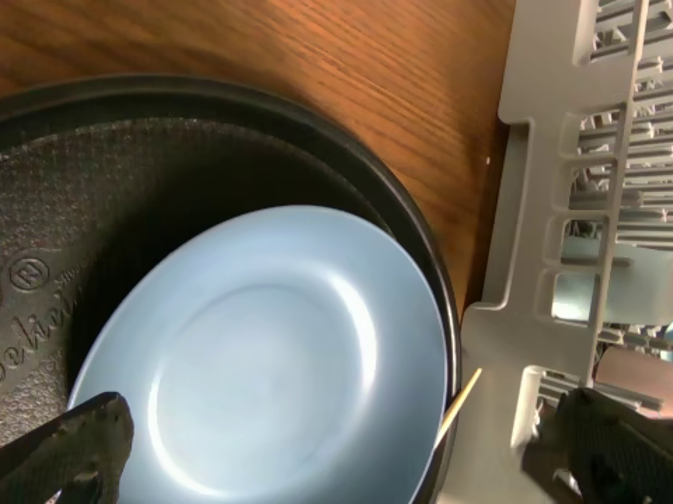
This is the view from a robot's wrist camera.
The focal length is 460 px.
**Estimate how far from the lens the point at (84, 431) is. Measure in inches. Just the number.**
3.2

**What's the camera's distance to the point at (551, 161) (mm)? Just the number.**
328

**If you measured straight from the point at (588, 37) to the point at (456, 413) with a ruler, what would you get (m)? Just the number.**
0.298

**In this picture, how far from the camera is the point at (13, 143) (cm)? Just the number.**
18.0

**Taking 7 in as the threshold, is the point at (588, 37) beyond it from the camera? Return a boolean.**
true

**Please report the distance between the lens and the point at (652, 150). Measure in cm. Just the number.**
37.8

